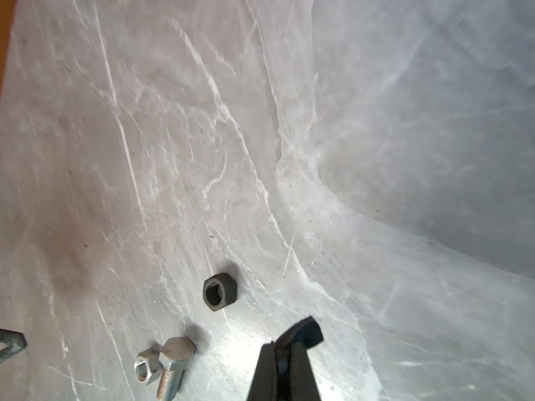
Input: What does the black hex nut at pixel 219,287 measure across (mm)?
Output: 28 mm
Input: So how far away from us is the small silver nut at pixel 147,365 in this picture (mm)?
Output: 221 mm
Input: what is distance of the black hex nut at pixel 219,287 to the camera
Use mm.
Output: 200 mm
